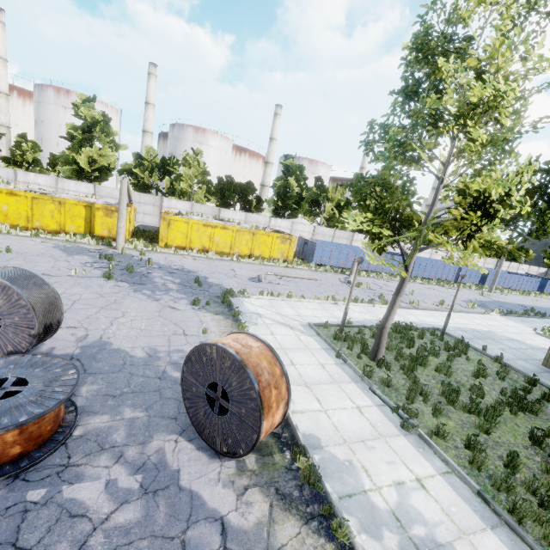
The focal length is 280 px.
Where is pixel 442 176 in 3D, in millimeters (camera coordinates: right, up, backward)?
(5038, 2966, -8289)

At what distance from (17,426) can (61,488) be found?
3.70 feet

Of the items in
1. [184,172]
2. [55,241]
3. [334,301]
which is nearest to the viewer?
[334,301]

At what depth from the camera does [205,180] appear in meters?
30.6

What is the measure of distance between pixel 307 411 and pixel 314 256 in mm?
21138

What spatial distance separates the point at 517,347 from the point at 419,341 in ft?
21.5

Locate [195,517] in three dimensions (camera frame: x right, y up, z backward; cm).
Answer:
(-117, -357, -405)

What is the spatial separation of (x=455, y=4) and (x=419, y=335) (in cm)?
1180

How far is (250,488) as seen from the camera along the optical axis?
4621 millimetres

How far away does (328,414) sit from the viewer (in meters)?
6.75

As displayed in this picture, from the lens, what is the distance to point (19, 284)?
609cm

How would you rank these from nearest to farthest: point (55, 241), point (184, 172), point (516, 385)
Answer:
point (516, 385), point (55, 241), point (184, 172)

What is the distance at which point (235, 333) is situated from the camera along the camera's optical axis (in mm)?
5777

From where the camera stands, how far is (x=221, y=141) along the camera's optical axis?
55656 millimetres

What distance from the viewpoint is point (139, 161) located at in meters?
27.5

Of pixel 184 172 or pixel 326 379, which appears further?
pixel 184 172

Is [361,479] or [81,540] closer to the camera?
[81,540]

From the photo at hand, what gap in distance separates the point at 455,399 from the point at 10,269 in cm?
1213

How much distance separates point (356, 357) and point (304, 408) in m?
3.92

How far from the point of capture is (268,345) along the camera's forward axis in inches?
209

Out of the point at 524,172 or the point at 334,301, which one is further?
the point at 334,301

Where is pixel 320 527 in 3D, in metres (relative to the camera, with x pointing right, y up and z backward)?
(0.71, -3.89, -4.25)

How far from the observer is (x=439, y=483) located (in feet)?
17.8
